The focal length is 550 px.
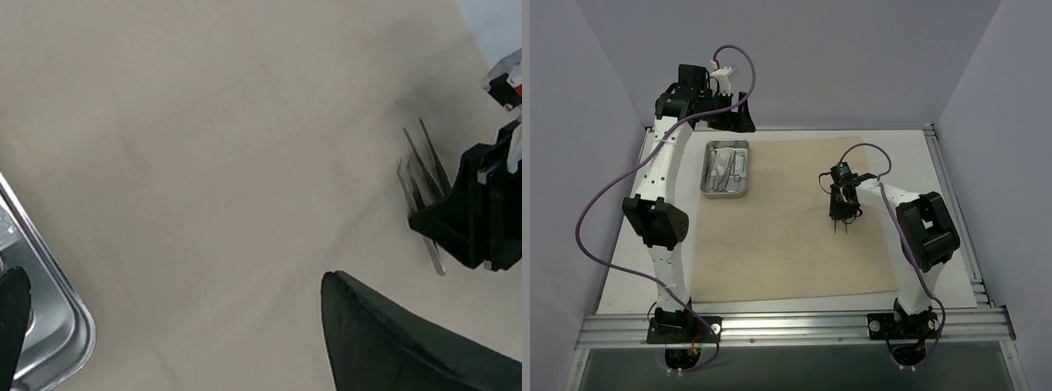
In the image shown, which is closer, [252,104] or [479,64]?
[252,104]

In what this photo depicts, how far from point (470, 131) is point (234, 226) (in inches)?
10.26

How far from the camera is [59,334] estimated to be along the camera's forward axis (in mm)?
369

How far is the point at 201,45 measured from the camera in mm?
440

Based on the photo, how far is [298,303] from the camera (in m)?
0.465

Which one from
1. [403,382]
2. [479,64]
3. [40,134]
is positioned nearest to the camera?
[403,382]

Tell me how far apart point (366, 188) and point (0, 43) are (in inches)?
12.58

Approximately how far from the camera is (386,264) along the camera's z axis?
0.506 meters

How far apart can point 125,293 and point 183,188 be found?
92 mm

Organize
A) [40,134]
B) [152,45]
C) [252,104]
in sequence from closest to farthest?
[40,134] < [152,45] < [252,104]

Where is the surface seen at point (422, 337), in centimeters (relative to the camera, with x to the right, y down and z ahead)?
(2.8, 2.5, 9.8)

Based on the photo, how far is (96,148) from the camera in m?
0.400

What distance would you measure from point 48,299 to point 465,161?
12.58 inches

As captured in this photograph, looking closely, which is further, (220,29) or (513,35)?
(513,35)

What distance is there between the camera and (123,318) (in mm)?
402

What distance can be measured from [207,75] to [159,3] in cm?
6.6

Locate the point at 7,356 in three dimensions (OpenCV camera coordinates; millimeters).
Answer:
(-60, 38, 124)

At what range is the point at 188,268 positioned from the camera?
1.398 ft

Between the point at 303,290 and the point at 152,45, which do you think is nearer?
the point at 152,45

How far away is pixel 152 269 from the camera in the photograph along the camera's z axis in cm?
41.3

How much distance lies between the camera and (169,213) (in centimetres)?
42.2

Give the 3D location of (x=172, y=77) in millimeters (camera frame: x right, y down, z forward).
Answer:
(-70, -91, 428)

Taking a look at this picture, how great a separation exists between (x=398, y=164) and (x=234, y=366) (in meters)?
0.232
